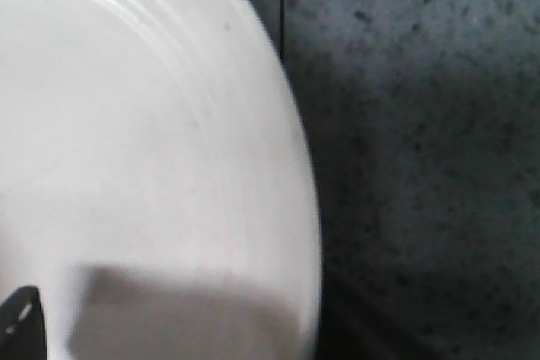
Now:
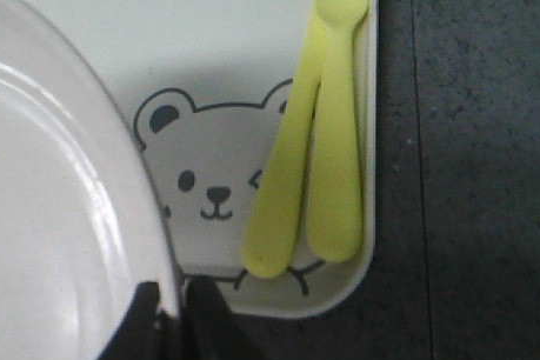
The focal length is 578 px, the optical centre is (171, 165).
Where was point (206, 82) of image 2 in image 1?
out of view
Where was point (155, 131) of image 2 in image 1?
out of view
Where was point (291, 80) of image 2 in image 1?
out of view
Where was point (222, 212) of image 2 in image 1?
out of view
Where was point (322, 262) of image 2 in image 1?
out of view
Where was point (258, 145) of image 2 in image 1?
out of view
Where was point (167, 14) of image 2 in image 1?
out of view
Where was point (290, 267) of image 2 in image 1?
out of view
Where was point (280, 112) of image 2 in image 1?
out of view
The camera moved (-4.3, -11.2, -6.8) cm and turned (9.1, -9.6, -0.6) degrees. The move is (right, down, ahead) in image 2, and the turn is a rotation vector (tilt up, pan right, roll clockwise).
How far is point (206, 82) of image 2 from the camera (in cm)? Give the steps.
Same point in image 1: out of view, so can't triangulate
Depth ≈ 29.9 cm
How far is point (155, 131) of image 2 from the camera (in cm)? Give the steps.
Same point in image 1: out of view, so can't triangulate
Depth ≈ 30.1 cm
